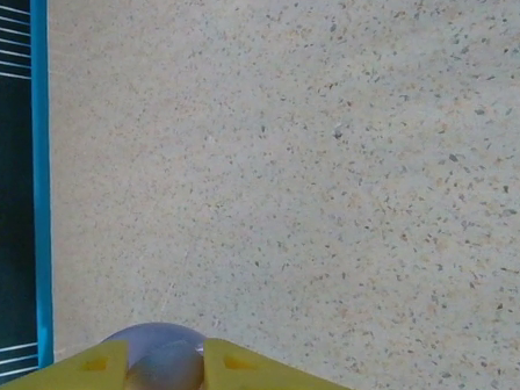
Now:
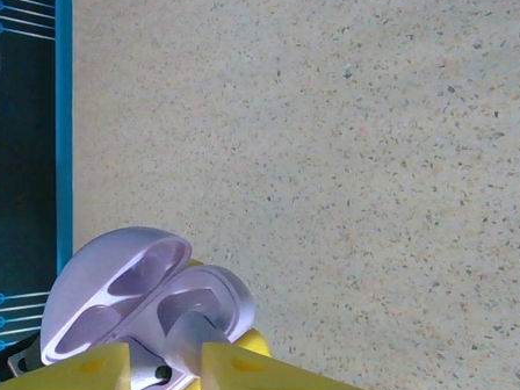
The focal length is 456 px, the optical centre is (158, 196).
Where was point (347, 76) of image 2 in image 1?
[337, 136]
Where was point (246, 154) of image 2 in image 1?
[231, 214]
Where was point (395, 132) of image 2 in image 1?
[392, 201]
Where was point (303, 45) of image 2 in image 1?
[288, 100]
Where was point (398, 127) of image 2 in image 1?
[396, 195]
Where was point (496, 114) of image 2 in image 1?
[505, 188]
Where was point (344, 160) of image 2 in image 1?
[337, 228]
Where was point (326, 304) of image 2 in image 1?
hidden
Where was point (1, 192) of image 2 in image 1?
out of view
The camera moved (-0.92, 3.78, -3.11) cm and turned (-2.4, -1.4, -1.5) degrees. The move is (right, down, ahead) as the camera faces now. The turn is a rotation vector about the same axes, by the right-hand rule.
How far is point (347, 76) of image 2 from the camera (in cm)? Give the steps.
Same point in image 1: (337, 136)
Lens distortion: small
With the camera's turn undone = (337, 136) rotated by (2.4, 1.4, 1.5) degrees = (353, 121)
Disparity in y = 121 − 76 = 45 px
Pixels from centre = 121 − 196 = -75 px
Depth = (focal length × move down − pixels from centre × move ahead) ÷ disparity = (456 × 3.78 − (-75) × (-3.11)) ÷ 45 = (1723.68 − 233.25) ÷ 45 = 1490.43 ÷ 45 = 33.1 cm
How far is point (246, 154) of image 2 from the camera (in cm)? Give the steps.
Same point in image 1: (231, 214)
Lens distortion: small
With the camera's turn undone = (231, 214) rotated by (2.4, 1.4, 1.5) degrees = (242, 197)
Disparity in y = 197 − 154 = 43 px
Pixels from centre = 197 − 196 = 1 px
Depth = (focal length × move down − pixels from centre × move ahead) ÷ disparity = (456 × 3.78 − 1 × (-3.11)) ÷ 43 = (1723.68 − (-3.11)) ÷ 43 = 1726.79 ÷ 43 = 40.2 cm
